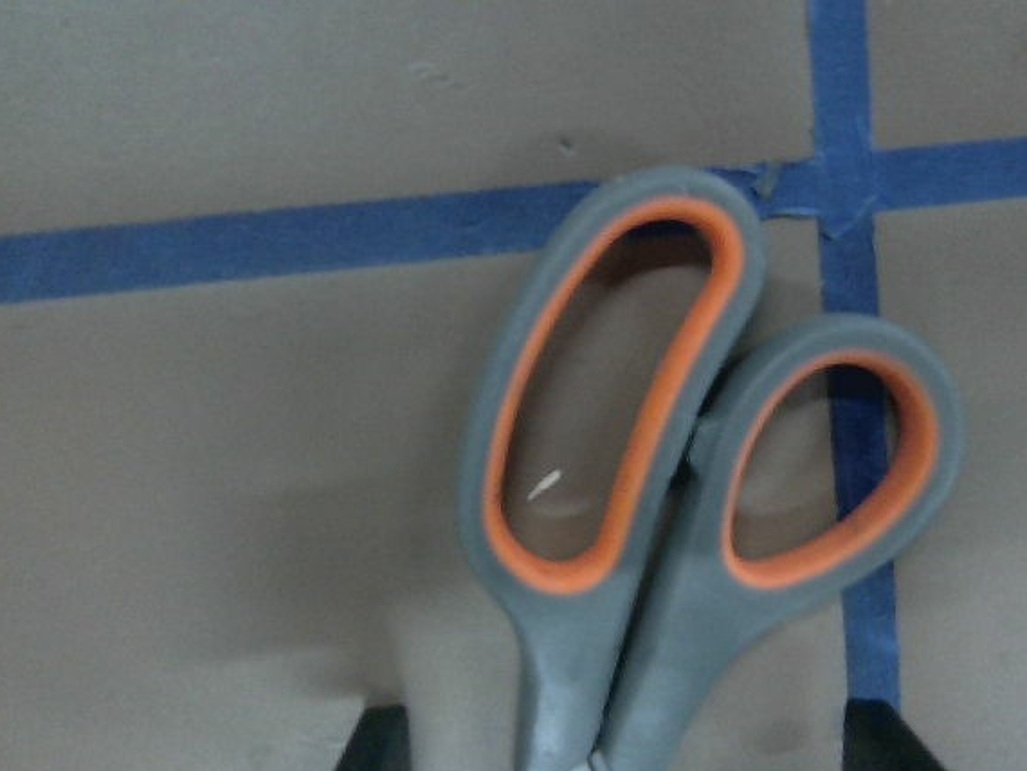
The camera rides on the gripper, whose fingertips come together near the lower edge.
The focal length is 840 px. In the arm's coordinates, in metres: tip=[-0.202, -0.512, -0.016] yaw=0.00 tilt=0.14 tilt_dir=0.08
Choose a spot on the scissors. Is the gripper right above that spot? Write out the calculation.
Scissors: pixel (665, 629)
Where the gripper would land: (620, 734)
Offset right in the picture ≈ 0.005 m
Offset up in the picture ≈ 0.025 m
Picture right, in the arm's axes = (cos(yaw), sin(yaw)) = (cos(0.00), sin(0.00)) = (1.000, 0.000)
Picture up, in the arm's axes = (-sin(yaw), cos(yaw)) = (0.000, 1.000)
Move = offset right · picture right + offset up · picture up = 0.005 · (1.000, 0.000) + 0.025 · (0.000, 1.000) = (0.005, 0.025) m
Goal = tip + move = (-0.202, -0.512) + (0.005, 0.025) = (-0.197, -0.487) m
Distance to move = √(0.005² + 0.025²) = 0.025 m
Lined up (within 0.02 m)? 0.025 ≥ 0.02, so no
